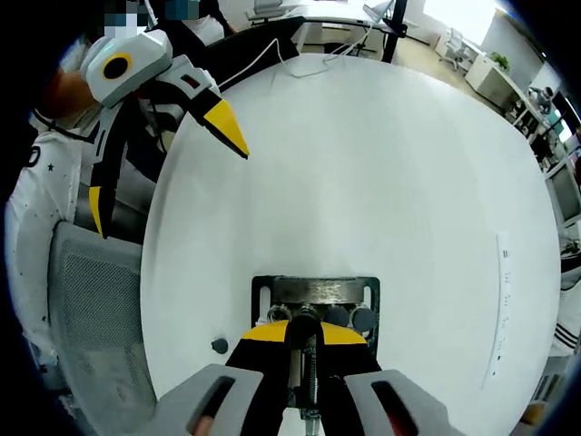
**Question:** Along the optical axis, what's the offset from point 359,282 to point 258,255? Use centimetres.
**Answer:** About 5.2 cm.

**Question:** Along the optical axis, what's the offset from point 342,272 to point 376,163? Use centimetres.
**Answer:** About 3.3 cm.

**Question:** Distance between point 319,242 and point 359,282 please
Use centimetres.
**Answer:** About 6.9 cm.

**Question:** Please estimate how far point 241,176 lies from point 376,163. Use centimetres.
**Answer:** About 17.8 cm.

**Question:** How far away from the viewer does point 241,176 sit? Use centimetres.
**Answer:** About 23.4 cm.

